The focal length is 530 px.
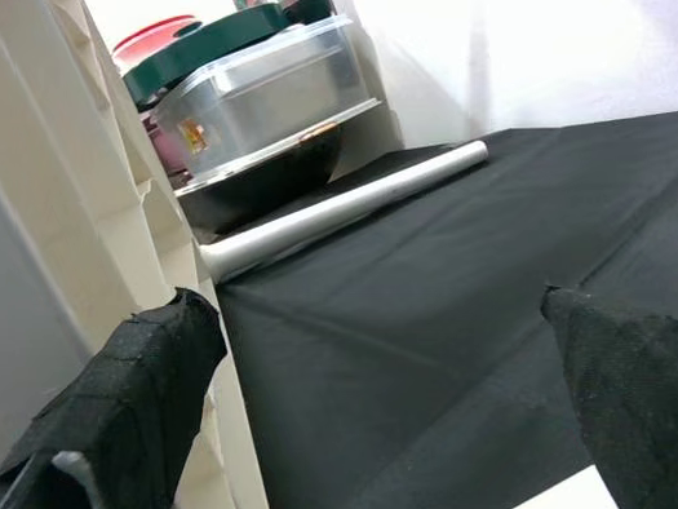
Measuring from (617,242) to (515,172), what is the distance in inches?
8.99

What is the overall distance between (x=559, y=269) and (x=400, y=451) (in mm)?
166

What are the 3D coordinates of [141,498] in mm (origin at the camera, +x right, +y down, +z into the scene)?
(-27, 33, 71)

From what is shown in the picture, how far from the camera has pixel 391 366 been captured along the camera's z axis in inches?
11.58

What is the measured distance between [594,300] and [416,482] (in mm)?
145

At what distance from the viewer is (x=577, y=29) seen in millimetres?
583

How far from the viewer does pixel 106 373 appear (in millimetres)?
68

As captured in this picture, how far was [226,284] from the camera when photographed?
565mm

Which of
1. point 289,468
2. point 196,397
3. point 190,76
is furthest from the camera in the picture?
point 190,76

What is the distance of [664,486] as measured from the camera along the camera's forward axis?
0.067 metres

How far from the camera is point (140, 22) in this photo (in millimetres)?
1035

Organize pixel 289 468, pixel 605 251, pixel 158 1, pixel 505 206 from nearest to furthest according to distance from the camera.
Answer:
pixel 289 468 → pixel 605 251 → pixel 505 206 → pixel 158 1

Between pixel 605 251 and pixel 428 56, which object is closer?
pixel 605 251

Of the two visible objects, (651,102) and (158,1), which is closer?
(651,102)

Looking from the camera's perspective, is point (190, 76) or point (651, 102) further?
point (190, 76)

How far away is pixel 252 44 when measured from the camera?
0.760 metres

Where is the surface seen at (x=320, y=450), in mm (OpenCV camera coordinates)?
(-9, 93, 249)

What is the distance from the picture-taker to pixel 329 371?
316mm

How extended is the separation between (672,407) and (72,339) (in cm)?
8.8

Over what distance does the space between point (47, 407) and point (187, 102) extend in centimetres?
82.4

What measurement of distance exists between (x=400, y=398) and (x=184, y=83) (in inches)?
26.60

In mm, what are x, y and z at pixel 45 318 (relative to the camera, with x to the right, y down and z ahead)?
(-47, 10, 85)

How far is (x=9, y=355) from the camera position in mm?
84
